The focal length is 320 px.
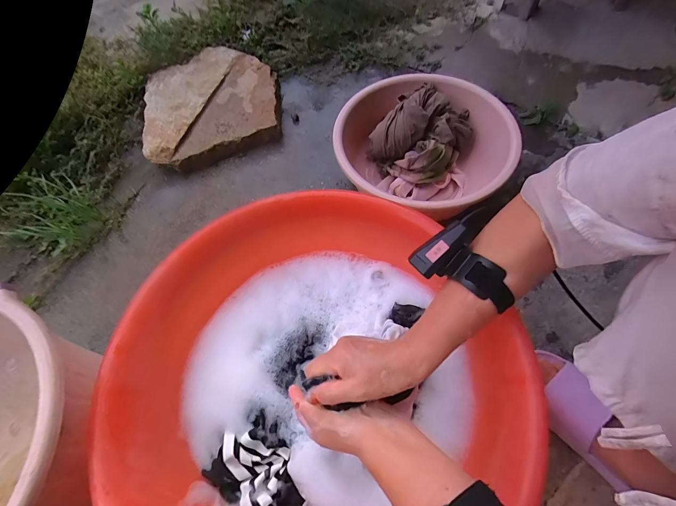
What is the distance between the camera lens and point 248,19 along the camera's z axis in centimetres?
113.7

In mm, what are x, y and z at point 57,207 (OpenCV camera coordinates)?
(-609, -100, 702)

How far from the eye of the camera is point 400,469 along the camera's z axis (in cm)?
27.4

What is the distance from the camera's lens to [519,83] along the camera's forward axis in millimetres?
900

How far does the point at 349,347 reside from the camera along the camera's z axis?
0.340 metres

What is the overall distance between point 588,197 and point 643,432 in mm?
175

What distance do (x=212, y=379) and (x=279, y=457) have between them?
0.151 meters

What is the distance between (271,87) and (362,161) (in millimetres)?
352

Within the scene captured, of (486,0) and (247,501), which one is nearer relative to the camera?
(247,501)

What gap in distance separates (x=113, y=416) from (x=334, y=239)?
1.273 ft

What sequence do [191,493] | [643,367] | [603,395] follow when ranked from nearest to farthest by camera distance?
[643,367], [603,395], [191,493]

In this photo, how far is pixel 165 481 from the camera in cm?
40.1

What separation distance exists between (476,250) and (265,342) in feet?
1.196

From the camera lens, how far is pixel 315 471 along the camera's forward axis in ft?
1.396

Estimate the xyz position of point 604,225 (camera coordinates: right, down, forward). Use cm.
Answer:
(20.4, -2.1, 24.7)

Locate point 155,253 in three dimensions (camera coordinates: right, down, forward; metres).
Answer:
(-0.398, 0.002, 0.706)

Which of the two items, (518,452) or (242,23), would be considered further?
(242,23)

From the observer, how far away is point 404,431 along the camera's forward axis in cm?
30.3

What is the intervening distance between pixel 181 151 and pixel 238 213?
0.418 metres

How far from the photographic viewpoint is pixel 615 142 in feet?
0.852

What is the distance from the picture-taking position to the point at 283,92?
94.3 centimetres

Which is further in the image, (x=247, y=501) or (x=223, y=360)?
(x=223, y=360)

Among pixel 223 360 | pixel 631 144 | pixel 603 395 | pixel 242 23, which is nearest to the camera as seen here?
pixel 631 144
